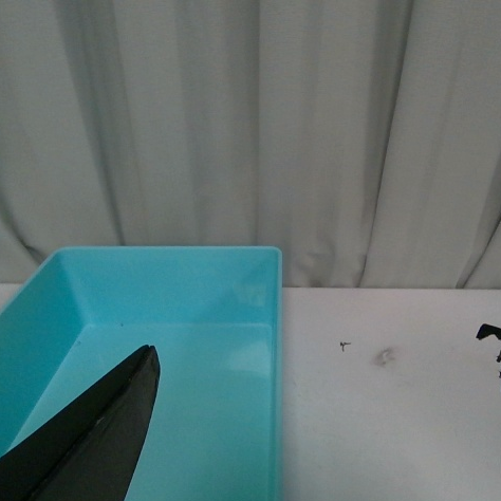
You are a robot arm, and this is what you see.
Q1. Give the sideways, vertical and forward/back distances from the fingertips to the turquoise bin at [277, 349]. [inches] Count right and down and forward as positive.
A1. -0.5, 6.2, 6.9

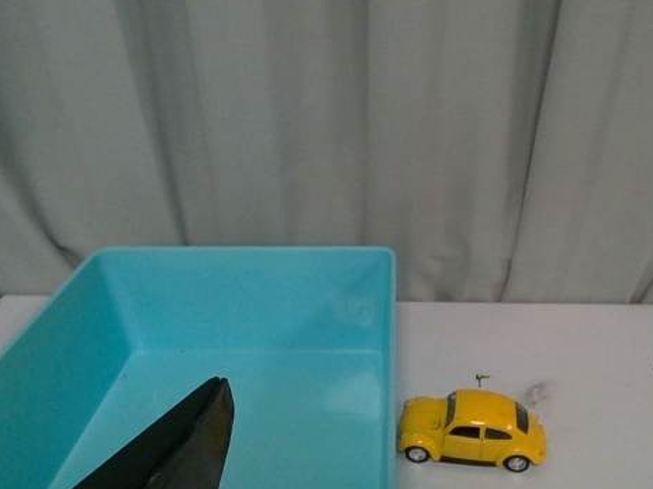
Q2. Give the sideways, vertical and forward/back distances from the fingertips to the yellow beetle toy at [473, 430]. [inches] Positive means right and down and forward.
A2. 1.6, 8.6, 7.7

